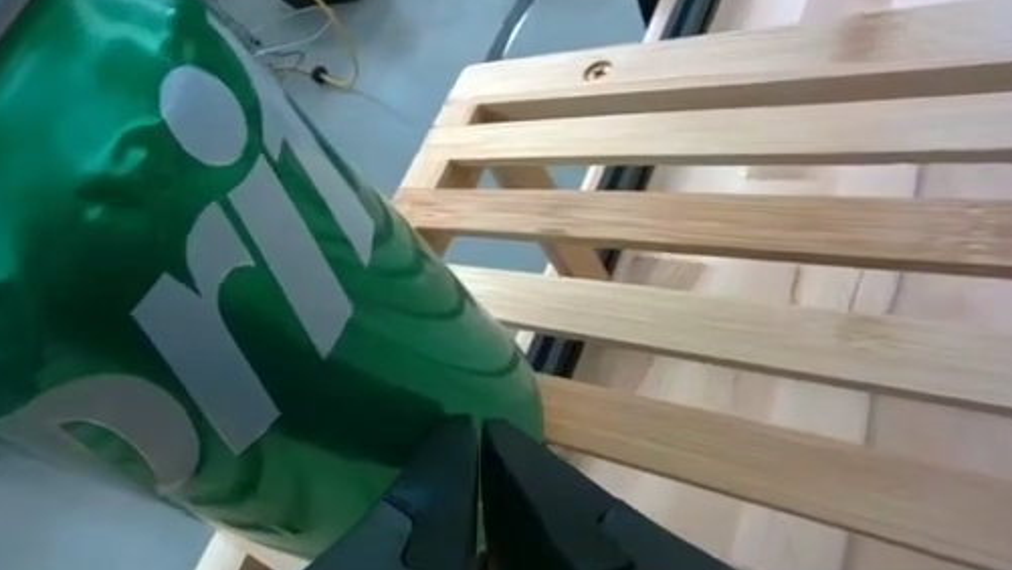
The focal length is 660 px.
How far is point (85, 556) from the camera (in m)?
1.872
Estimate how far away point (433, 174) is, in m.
0.214
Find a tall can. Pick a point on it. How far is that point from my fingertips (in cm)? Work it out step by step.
Where the fingertips would meet: pixel (478, 443), depth ~ 11.0 cm
Tall can: pixel (85, 253), depth ~ 7.7 cm
Ahead = object depth - fingertip depth = 7.7 - 11.0 = -3.3 cm
Right of the fingertips ~ -4.9 cm
Down from the fingertips ~ -2.8 cm
Distance = sqrt(ahead**2 + right**2 + down**2) = sqrt((-3.3)**2 + (-4.9)**2 + (-2.8)**2) = 6.5 cm
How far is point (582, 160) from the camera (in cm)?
18.5
